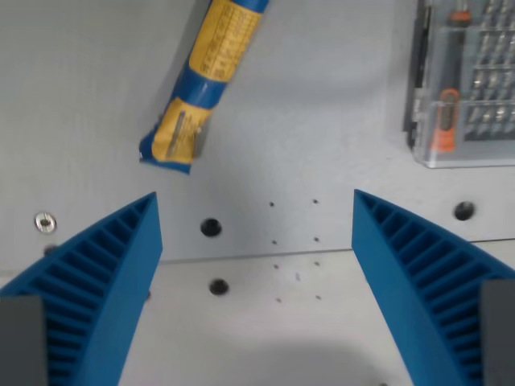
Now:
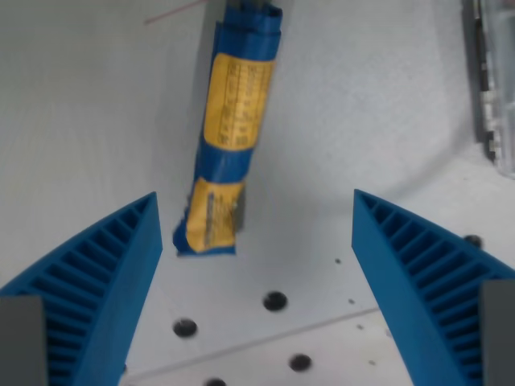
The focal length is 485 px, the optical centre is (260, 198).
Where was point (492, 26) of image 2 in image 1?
[434, 36]
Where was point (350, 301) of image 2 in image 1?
[273, 242]
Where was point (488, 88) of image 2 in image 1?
[420, 86]
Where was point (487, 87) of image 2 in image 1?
[420, 85]
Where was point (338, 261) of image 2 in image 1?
[271, 205]
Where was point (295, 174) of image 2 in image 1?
[255, 120]
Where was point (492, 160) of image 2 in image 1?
[411, 147]
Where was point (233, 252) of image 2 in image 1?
[188, 173]
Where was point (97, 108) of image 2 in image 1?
[102, 16]
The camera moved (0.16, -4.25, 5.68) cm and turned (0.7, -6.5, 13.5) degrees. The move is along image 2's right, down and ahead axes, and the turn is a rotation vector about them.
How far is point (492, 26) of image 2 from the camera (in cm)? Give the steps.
Same point in image 1: (434, 36)
Lens distortion: small
Without the rotation = (434, 36) rotated by (-0.7, 6.5, -13.5) degrees = (453, -9)
Disparity in x = 453 - 492 = -39 px
Pixels from centre = 453 - 260 = 193 px
Depth = (focal length * move right - pixels from centre * move ahead) / disparity = (485 * 0.16 - 193 * 5.68) / (-39) = (77.6 - 1096.24) / (-39) = -1018.64 / (-39) = 26.1 cm
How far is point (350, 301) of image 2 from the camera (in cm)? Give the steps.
Same point in image 1: (273, 242)
Lens distortion: small
Without the rotation = (273, 242) rotated by (-0.7, 6.5, -13.5) degrees = (339, 238)
Disparity in y = 238 - 301 = -63 px
Pixels from centre = 238 - 198 = 40 px
Depth = (focal length * move down - pixels from centre * move ahead) / disparity = (485 * (-4.25) - 40 * 5.68) / (-63) = (-2061.25 - 227.2) / (-63) = -2288.45 / (-63) = 36.3 cm
